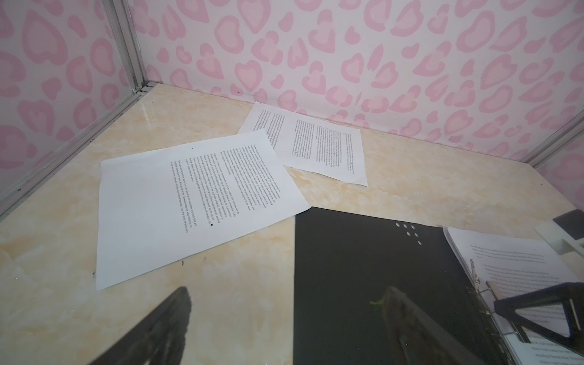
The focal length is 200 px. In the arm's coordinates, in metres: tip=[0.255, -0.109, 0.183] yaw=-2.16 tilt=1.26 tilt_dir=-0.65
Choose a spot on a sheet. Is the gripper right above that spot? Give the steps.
Sheet: pixel (187, 196)
Going straight down, the gripper lands at: (250, 356)
Gap right in the picture ~ -0.120 m
Gap up in the picture ~ 0.185 m
Picture right, in the arm's axes = (cos(yaw), sin(yaw)) = (cos(-2.16), sin(-2.16)) = (-0.556, -0.831)
Picture up, in the arm's axes = (-sin(yaw), cos(yaw)) = (0.831, -0.556)
Move = gap right * picture right + gap up * picture up = -0.120 * (-0.556, -0.831) + 0.185 * (0.831, -0.556) = (0.220, -0.003) m
New position = tip + move = (0.255, -0.109) + (0.220, -0.003) = (0.475, -0.112) m
Distance to move = sqrt(0.220**2 + (-0.003)**2) = 0.220 m
Lined up (within 0.02 m)? 0.220 >= 0.02, so no
